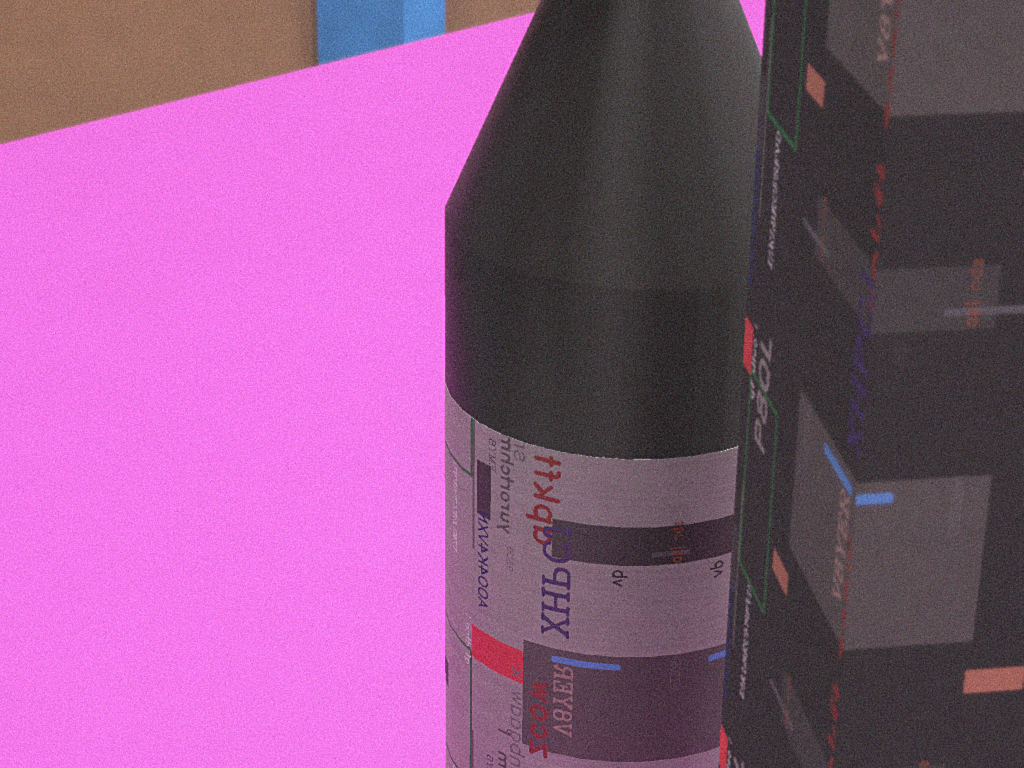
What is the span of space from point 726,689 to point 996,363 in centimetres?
9.7

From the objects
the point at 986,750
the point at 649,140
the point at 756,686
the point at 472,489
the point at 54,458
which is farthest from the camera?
the point at 54,458

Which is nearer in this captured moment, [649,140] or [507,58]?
[649,140]

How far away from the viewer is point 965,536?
0.894 ft

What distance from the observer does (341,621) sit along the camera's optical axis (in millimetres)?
660

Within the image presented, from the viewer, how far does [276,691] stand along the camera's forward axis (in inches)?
24.67

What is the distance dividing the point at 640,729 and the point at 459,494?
61 mm

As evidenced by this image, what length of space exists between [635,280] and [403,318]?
0.450 m

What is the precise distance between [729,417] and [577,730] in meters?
0.076

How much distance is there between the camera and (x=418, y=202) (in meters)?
0.972

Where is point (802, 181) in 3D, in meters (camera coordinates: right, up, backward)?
(0.037, 0.026, -0.285)

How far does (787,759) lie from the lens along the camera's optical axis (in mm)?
308

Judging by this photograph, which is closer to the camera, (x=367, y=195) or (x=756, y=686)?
(x=756, y=686)

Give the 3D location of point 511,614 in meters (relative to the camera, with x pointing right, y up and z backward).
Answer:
(0.000, -0.047, -0.455)

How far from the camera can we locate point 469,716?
1.566ft

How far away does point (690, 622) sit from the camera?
44.9 cm

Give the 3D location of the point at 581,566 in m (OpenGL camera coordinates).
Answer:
(0.014, -0.036, -0.442)

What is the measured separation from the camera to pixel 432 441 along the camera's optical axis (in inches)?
30.17

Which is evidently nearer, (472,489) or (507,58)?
(472,489)

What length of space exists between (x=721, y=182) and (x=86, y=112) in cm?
267.9

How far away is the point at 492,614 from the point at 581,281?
81 mm

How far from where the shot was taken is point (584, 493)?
0.435 meters

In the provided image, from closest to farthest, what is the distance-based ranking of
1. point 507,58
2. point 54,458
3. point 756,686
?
point 756,686 → point 54,458 → point 507,58
